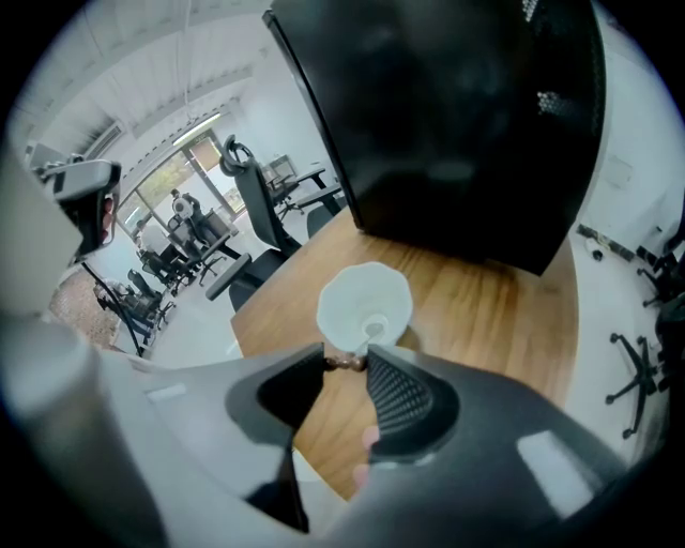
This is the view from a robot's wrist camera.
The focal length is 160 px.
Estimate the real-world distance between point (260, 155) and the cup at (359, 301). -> 17.3 feet
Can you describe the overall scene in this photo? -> A gripper with dark ridged fingertips reaches over a wooden surface in a bright, white-walled room. A pale, wide-rimmed vessel sits in front of it, with a big black object behind. Office chairs and other furniture fill the background near some windows.
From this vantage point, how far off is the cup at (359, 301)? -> 0.6 feet
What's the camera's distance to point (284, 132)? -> 8.2 feet
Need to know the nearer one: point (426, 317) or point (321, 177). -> point (426, 317)
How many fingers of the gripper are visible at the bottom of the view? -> Two fingers
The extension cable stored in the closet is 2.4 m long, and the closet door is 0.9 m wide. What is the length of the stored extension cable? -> 2.4 m
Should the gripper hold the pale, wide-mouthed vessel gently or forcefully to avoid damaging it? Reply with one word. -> Gently
